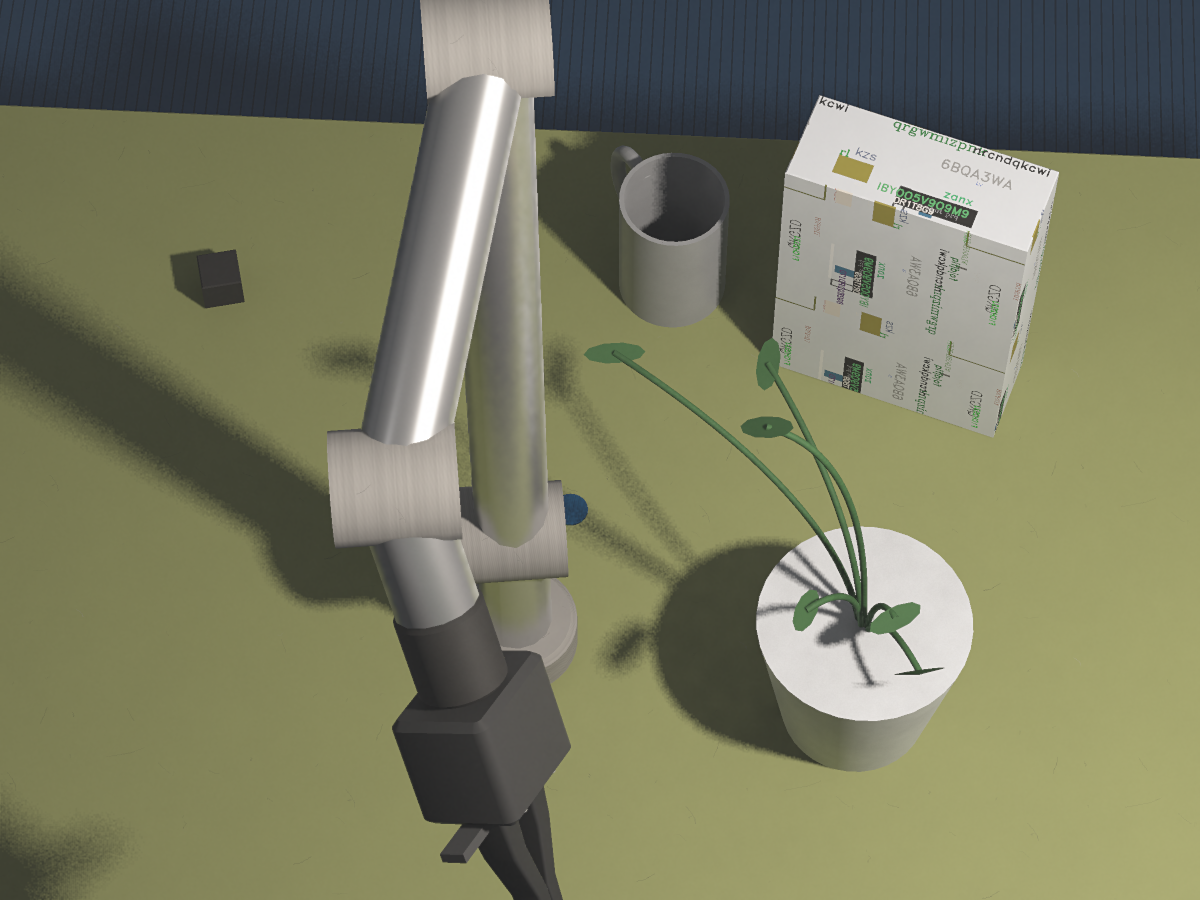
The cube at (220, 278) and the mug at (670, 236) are 0.30 m apart.
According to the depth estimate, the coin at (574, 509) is 2.39 m from the camera.
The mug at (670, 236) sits 2.49 m from the camera.
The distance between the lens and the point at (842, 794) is 2.30 m.
